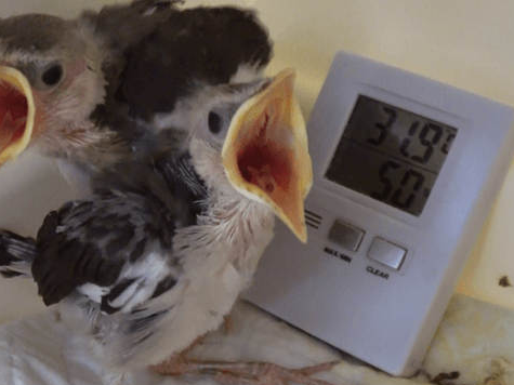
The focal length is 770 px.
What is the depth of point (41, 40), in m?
0.212
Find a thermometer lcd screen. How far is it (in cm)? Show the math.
Location: (391, 155)
Opposite edges: (338, 145), (443, 164)
Apparent size = √((443 - 338)² + (164 - 145)²) = 107 px
Real size ≈ 3.6 cm
Depth = focal length × real size / apparent size = 770 × 3.6 / 107 = 25.9 cm
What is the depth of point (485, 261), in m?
0.277
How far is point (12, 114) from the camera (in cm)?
21.6
